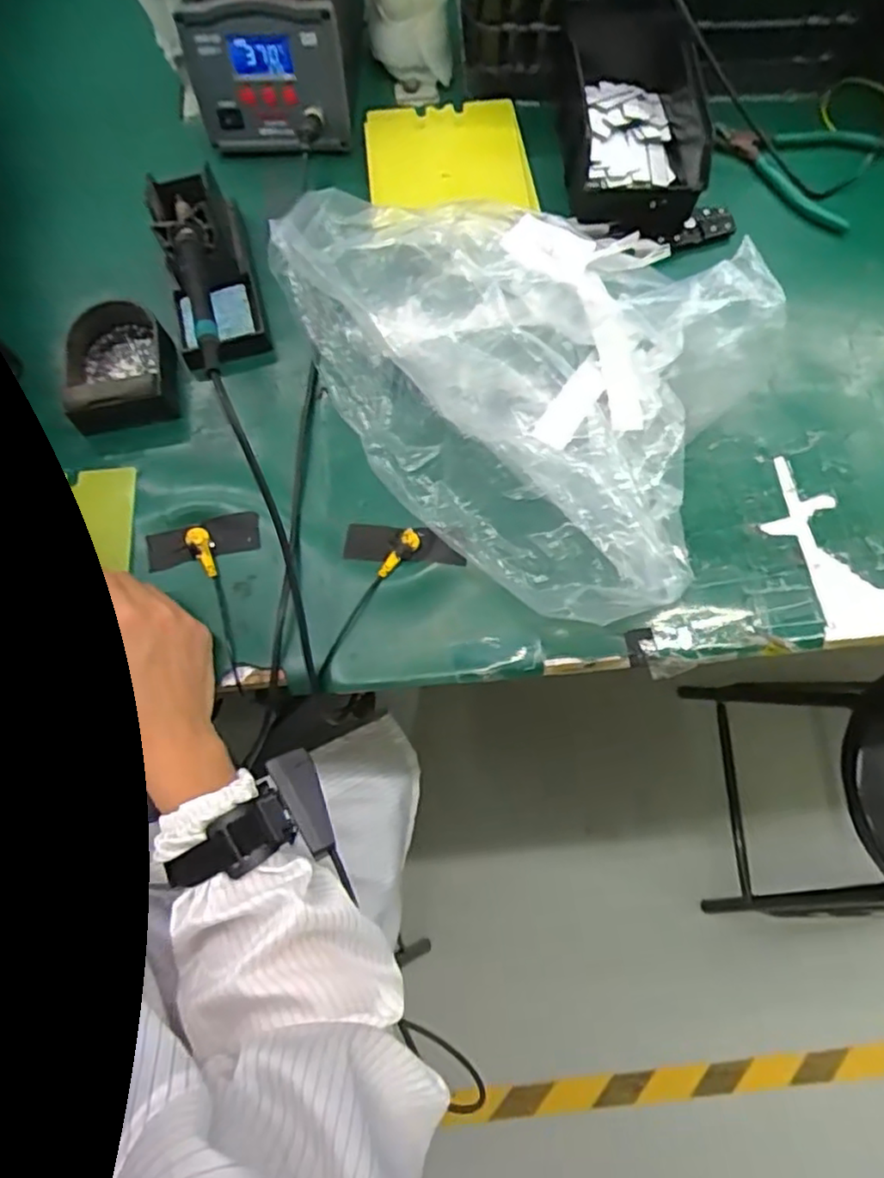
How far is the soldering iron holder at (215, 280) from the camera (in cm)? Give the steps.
Opposite edges: (186, 175), (231, 361)
Actual size ≈ 15.3 cm
Size in the image = √((231 − 186)² + (361 − 175)²) = 191 px
Focal length ≈ 660 px
Depth = focal length × actual size ÷ size in the image = 660 × 15.3 ÷ 191 = 52.9 cm
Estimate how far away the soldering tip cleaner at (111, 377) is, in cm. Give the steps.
Opposite edges: (121, 300), (121, 430)
Actual size ≈ 10.4 cm
Size in the image = 430 − 300 = 130 px
Depth = focal length × actual size ÷ size in the image = 660 × 10.4 ÷ 130 = 52.8 cm
